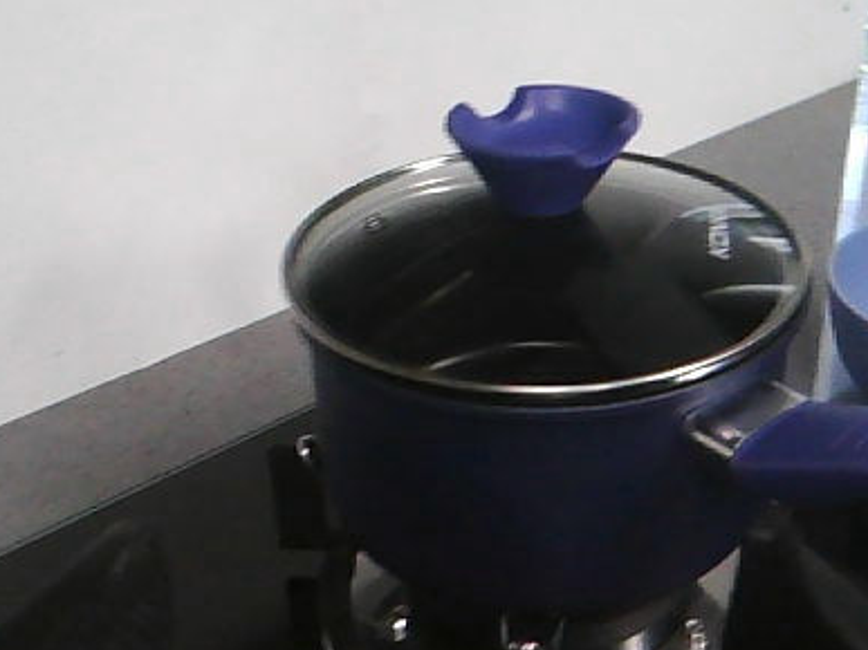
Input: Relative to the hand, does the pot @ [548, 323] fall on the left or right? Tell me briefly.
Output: Going by the photo, right.
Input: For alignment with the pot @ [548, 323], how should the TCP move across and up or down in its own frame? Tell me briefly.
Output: The gripper should go 2.9 centimeters right and 4.6 centimeters down.
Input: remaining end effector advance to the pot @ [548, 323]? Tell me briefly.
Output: 19.0 centimeters in the pointing direction.
